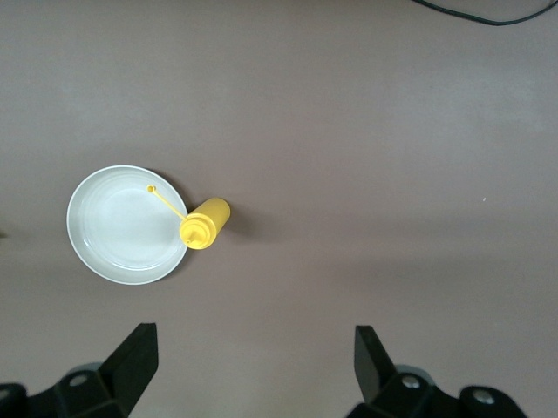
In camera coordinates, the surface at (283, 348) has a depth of 610 mm.
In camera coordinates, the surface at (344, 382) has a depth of 624 mm.
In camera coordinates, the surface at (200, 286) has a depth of 587 mm.
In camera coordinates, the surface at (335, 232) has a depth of 570 mm.
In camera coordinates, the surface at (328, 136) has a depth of 542 mm.
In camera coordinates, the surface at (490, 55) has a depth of 521 mm.
